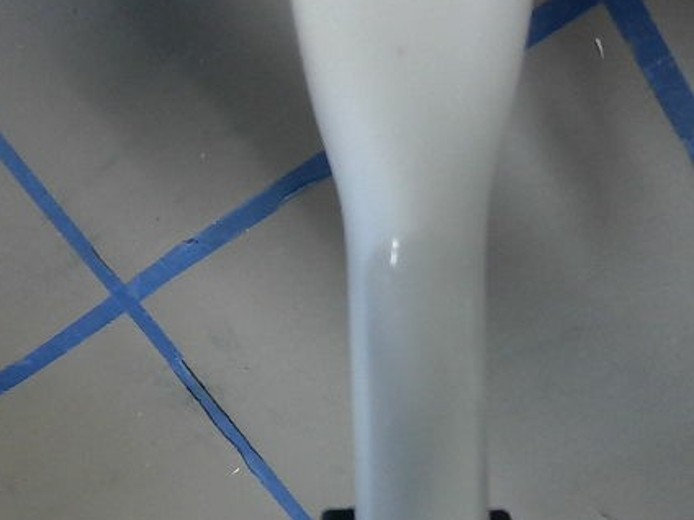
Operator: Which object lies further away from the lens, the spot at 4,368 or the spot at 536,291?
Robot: spot at 4,368
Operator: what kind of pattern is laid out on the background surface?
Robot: crossing straight lines, like a grid
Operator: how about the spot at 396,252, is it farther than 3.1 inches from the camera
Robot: yes
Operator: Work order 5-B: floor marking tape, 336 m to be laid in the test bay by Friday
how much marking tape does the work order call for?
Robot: The work order calls for 336 m of tape.
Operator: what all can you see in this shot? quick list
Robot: smooth white flared object, blue tape strips, grey surface, black bits at bottom edge
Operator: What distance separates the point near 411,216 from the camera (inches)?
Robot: 5.0
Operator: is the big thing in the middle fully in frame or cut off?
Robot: cut off at top and bottom
